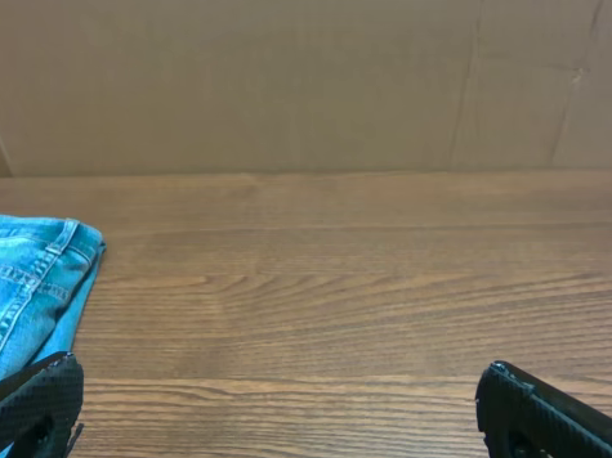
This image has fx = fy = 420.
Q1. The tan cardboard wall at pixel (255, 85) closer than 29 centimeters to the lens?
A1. no

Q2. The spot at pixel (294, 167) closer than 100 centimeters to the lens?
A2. yes

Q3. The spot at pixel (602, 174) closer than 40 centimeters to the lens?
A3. no

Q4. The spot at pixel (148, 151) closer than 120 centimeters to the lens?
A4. yes

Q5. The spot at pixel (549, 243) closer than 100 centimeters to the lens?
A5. yes

